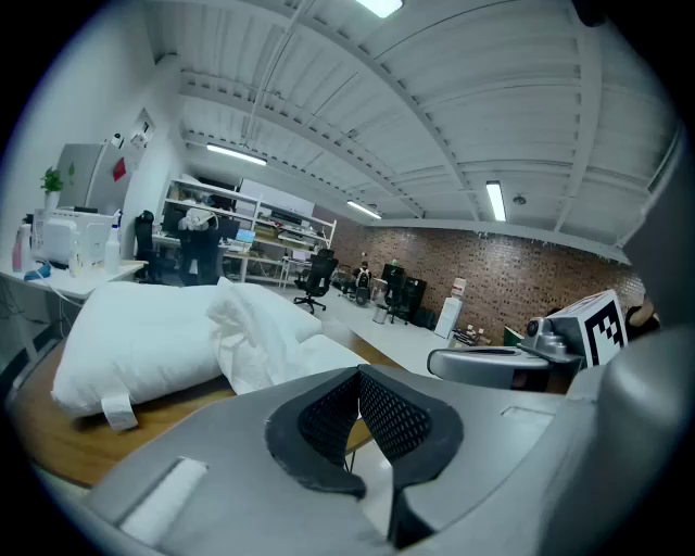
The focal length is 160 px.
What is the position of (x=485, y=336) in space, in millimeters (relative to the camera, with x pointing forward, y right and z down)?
(2621, 2696, 1083)

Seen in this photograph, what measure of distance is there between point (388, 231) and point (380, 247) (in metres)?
0.534

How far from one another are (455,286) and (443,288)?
1.411 ft

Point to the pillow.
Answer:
(135, 331)

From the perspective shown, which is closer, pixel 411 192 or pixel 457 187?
pixel 457 187

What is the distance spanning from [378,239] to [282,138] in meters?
3.812

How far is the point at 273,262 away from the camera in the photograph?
3.445 m

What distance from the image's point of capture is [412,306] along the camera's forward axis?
3.666m

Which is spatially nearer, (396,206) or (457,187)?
(457,187)

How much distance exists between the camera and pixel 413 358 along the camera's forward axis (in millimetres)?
2060

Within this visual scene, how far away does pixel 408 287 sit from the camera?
371.2 centimetres

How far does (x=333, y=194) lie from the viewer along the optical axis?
3.993 metres

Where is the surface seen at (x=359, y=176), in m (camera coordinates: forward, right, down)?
(3.076, 0.188, -2.228)

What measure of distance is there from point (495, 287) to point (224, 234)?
17.169ft

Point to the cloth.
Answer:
(265,343)

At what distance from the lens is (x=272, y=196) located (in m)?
4.856

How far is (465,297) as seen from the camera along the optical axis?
3.054 m

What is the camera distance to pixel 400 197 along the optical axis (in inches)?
126.38

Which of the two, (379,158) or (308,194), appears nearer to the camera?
(379,158)
